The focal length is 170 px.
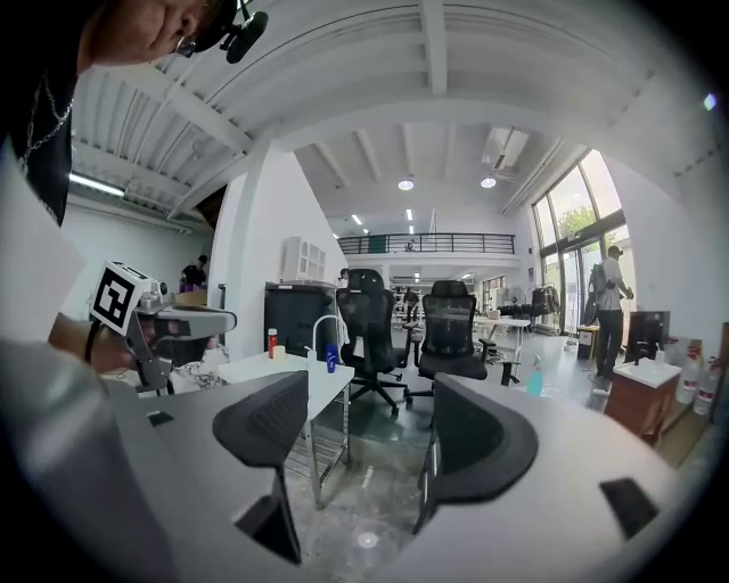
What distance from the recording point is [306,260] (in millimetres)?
2859

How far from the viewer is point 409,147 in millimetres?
4624

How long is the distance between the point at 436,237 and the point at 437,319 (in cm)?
579.1

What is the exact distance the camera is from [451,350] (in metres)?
1.476

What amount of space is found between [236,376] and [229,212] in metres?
1.983

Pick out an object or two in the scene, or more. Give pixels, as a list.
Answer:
- teal bottle [535,375]

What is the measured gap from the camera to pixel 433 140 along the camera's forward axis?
4.229 meters

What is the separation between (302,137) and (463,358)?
2446mm

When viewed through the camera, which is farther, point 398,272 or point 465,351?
point 398,272

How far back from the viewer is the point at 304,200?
10.251ft

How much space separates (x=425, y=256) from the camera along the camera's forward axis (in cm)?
634.0

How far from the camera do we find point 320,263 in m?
3.375

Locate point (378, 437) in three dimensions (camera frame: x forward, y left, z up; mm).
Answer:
(954, -75, -1003)

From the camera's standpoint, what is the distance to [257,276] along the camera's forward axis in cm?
124.7

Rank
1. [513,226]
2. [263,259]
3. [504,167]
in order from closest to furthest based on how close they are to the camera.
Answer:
1. [263,259]
2. [504,167]
3. [513,226]

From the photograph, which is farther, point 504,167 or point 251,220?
point 504,167

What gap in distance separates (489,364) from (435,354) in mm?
1536

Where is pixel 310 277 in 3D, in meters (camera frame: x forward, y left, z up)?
(3.002, 1.029, 0.231)
